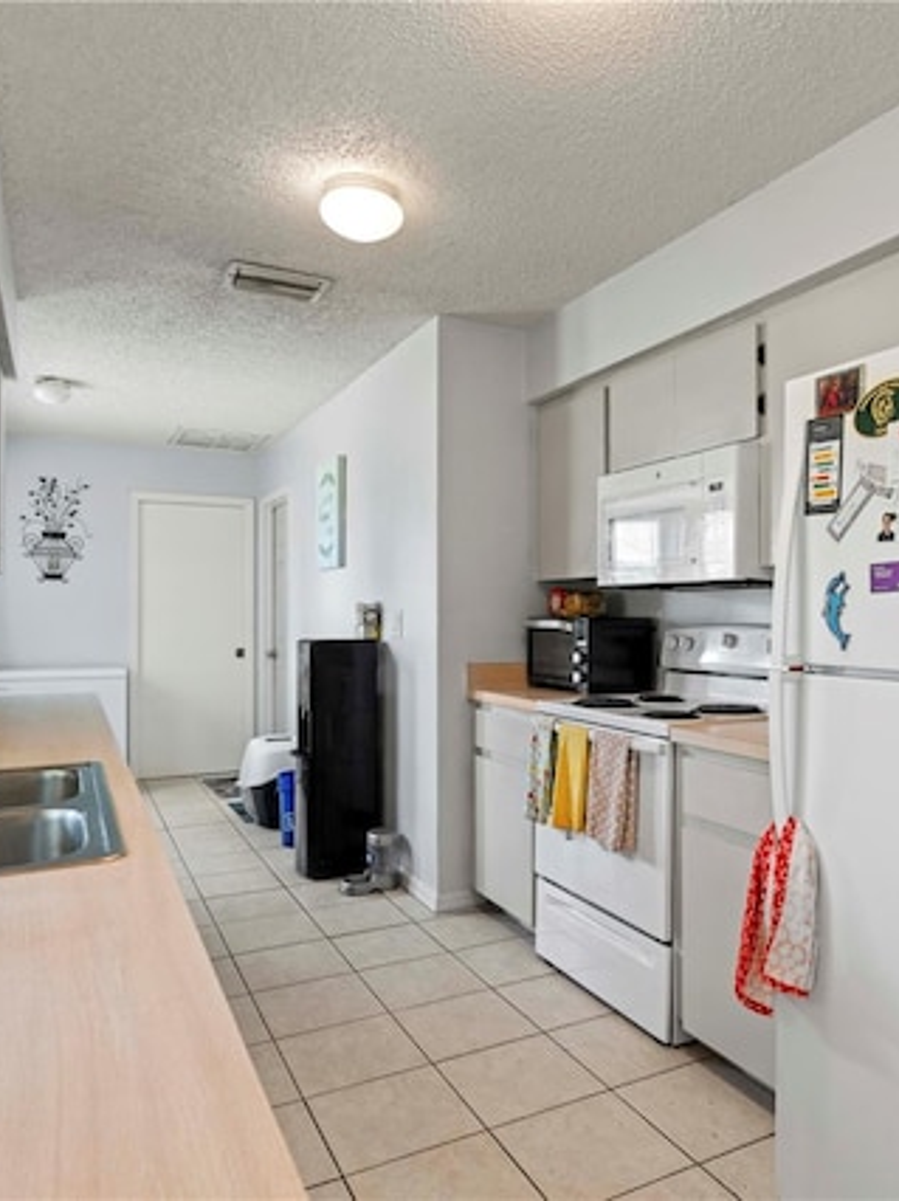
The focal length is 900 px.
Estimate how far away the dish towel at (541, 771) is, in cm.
296.9
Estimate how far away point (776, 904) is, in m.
1.637
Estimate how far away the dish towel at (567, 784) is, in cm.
280.7
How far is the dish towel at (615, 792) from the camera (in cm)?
261.9
